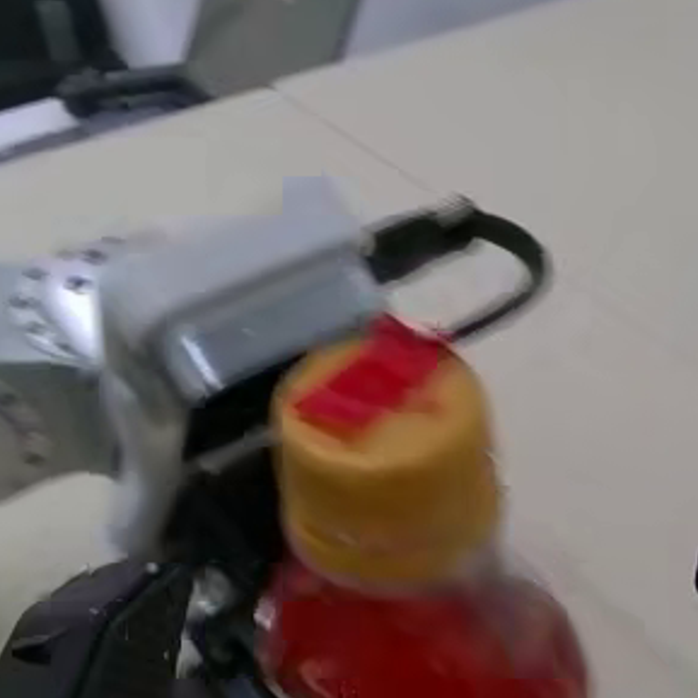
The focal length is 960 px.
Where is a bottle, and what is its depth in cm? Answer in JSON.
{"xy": [433, 665], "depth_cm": 13.8}
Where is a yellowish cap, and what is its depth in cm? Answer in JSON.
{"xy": [390, 498], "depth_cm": 11.9}
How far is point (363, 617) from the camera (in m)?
0.136
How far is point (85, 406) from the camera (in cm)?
23.8
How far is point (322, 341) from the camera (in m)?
0.159
